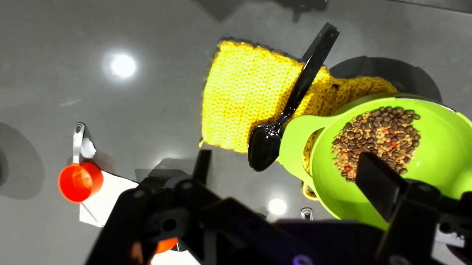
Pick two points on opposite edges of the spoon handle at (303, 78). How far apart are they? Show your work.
Real span ~ 15.5 cm
Edge pixels: (279, 124), (332, 25)
Apparent span = sqrt((332 - 279)**2 + (124 - 25)**2) = 112 px
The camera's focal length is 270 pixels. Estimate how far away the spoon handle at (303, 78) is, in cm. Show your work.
Distance = focal length * real span / apparent span = 270 * 15.5 / 112 = 37.4 cm
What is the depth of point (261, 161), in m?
0.44
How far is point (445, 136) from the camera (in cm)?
34.6
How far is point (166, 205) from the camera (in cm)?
11.0
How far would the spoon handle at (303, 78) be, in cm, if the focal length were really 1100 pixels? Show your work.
Distance = focal length * real span / apparent span = 1100 * 15.5 / 112 = 152.2 cm
